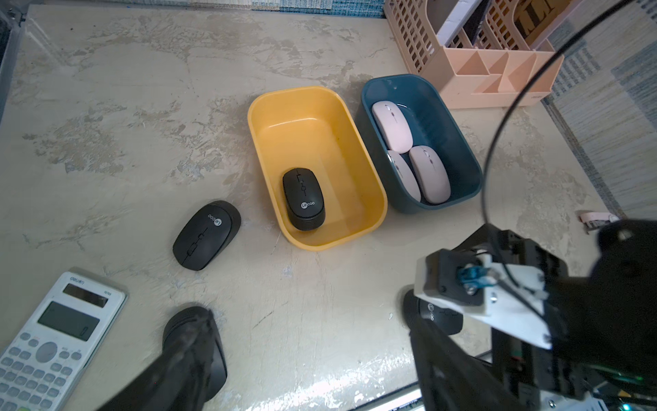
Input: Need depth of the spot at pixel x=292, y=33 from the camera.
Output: It's roughly 51.2 cm from the lens.
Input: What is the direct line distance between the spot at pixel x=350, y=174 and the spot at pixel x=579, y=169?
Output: It's about 57.7 cm.
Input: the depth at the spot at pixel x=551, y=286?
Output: It's about 17.6 cm away.
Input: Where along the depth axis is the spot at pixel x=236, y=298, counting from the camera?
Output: Depth: 31.1 cm.
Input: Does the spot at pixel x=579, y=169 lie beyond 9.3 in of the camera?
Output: Yes
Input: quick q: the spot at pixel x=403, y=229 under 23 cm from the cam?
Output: No
